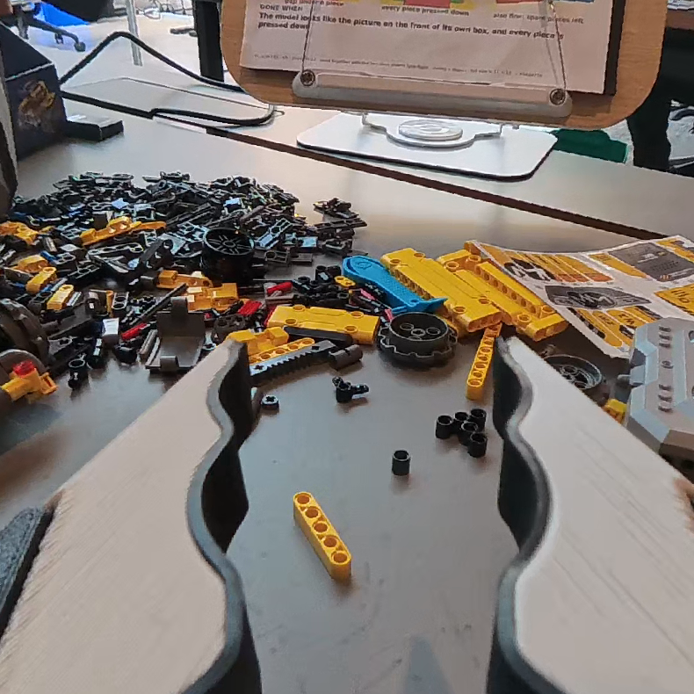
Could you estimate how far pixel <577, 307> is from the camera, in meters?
0.388 m
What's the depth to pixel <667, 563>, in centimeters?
8.0 cm
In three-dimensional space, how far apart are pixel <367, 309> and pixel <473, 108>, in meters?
0.245 m
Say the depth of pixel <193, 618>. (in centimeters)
7.4 cm
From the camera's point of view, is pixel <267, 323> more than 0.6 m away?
no
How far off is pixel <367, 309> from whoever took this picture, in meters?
0.399 m
